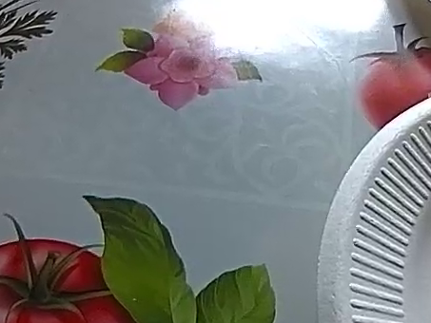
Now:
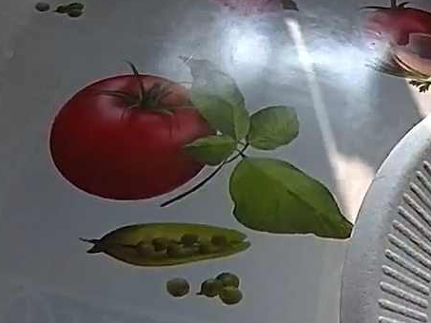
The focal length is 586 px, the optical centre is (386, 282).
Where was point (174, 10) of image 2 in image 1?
out of view
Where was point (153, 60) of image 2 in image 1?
out of view
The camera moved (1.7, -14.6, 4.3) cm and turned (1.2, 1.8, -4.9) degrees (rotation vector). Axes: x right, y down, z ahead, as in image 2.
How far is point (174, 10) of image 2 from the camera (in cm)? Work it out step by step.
Match in image 1: out of view, so can't triangulate
Depth by eye ≈ 25.4 cm
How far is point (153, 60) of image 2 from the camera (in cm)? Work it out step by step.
Match in image 1: out of view, so can't triangulate
Depth by eye ≈ 23.4 cm
